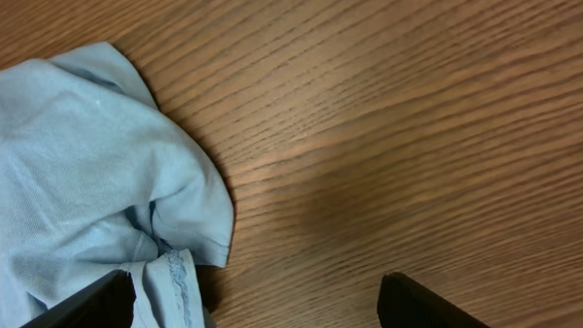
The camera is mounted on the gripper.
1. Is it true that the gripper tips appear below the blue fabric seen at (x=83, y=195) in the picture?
Yes.
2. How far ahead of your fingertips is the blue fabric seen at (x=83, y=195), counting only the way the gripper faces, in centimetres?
About 10.8 cm.
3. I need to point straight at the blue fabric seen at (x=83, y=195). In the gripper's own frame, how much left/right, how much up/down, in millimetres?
Left by 107 mm, down by 31 mm.
